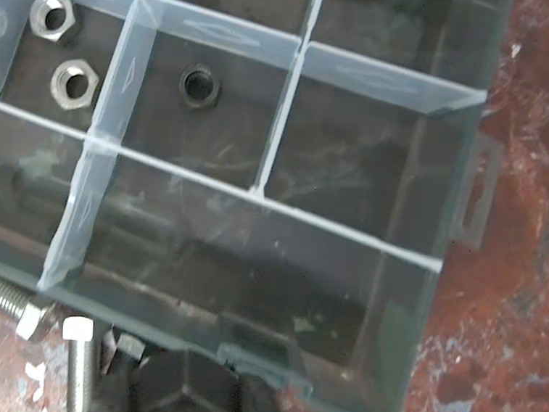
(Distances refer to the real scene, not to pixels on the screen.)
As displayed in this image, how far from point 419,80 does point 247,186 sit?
0.306 ft

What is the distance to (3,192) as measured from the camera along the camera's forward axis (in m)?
0.243

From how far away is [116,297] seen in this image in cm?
23.1

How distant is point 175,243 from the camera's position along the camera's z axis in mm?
253

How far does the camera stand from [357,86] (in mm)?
249

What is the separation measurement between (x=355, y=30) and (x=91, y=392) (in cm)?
21.4

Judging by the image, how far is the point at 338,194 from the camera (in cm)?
26.0

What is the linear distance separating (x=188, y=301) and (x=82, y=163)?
0.093m

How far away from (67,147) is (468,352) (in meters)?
0.219

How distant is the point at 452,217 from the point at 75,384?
0.183 meters

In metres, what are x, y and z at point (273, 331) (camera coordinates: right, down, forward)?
(-0.004, 0.056, 0.260)

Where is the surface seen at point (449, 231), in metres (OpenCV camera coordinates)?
(0.067, 0.007, 0.219)

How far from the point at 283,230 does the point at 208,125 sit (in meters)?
0.062

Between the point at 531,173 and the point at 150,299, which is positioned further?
the point at 531,173

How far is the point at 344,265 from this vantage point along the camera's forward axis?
0.857 feet

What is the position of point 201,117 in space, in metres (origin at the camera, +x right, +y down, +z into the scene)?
(-0.039, -0.043, 0.250)

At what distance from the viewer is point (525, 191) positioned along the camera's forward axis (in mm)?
270

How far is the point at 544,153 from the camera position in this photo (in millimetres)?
270

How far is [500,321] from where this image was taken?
10.69 inches

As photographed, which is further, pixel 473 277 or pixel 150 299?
pixel 473 277
